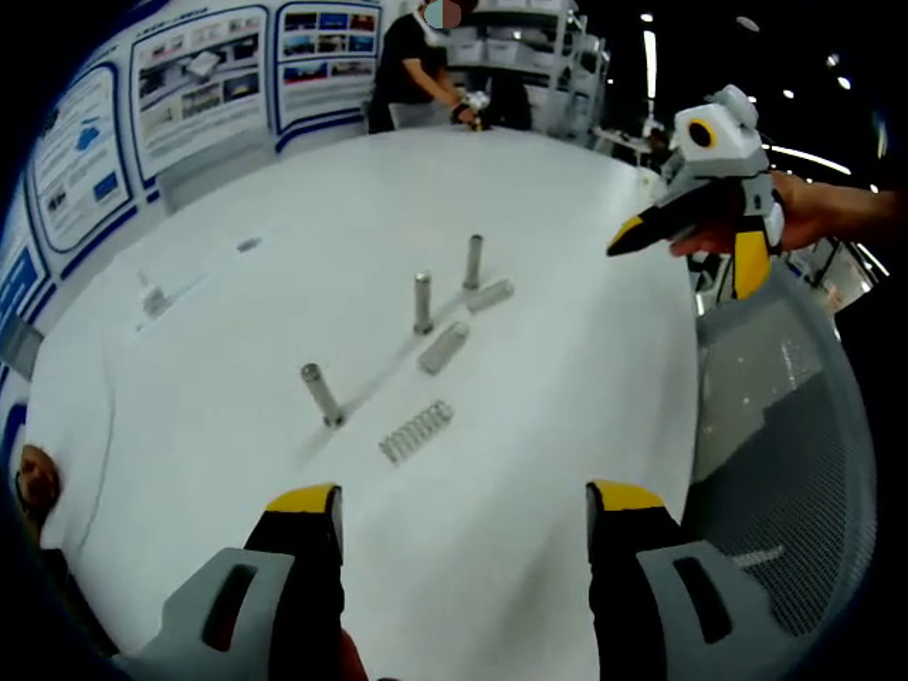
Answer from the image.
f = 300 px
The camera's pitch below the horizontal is 47 degrees.
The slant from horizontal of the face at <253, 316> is 0 degrees.
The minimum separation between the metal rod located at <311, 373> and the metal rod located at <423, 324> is 94 mm.
